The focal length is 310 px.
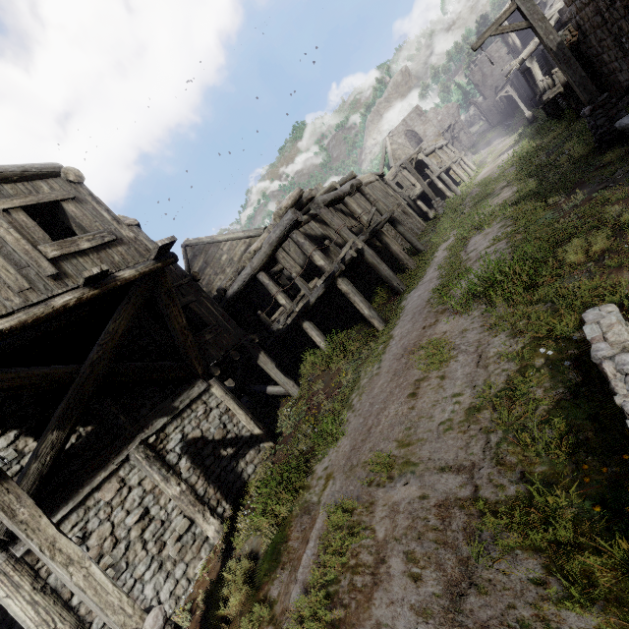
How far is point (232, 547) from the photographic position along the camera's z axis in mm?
6406

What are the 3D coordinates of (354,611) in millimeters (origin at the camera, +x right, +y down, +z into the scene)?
(415, 3096, 3275)

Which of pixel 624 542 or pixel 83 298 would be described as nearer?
pixel 624 542

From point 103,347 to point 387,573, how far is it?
246 inches

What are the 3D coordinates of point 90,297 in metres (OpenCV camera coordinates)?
(-4.22, -0.32, 5.93)

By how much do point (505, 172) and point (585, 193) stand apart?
35.1ft

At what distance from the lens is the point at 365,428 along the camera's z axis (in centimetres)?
581

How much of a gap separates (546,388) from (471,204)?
15188mm

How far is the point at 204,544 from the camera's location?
22.7ft

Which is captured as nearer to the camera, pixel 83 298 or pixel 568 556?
pixel 568 556

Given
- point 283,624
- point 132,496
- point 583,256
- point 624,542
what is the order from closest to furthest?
point 624,542, point 283,624, point 583,256, point 132,496

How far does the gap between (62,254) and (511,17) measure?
5047cm

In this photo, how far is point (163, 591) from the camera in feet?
20.1

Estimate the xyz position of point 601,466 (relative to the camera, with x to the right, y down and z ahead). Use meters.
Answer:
(2.50, 1.32, 2.74)

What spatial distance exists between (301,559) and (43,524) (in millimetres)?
3384

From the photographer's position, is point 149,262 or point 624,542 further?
point 149,262

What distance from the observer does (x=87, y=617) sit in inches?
212

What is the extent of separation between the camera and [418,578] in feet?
10.0

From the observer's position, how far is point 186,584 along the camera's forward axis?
20.9 ft

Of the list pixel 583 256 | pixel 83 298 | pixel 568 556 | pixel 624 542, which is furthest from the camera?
pixel 83 298

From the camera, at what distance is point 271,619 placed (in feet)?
12.9

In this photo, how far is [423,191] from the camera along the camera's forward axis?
91.7 feet

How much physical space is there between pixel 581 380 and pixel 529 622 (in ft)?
8.23
